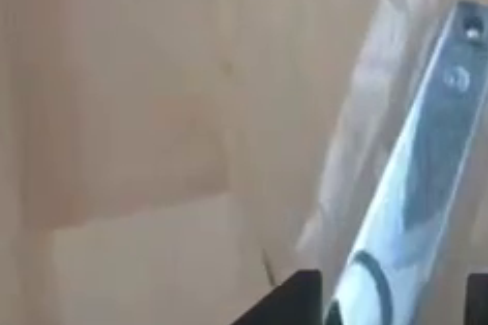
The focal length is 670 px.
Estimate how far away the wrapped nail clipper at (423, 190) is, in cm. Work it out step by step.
True span: about 3.3 cm
Endpoints: (329, 146), (484, 219)
Span in the image = sqrt((484 - 329)^2 + (219 - 146)^2) = 171 px
Distance from the camera = focal length * true span / span in the image = 670 * 3.3 / 171 = 12.9 cm
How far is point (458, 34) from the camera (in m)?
0.13
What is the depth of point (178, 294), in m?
0.13
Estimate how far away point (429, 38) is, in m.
0.14
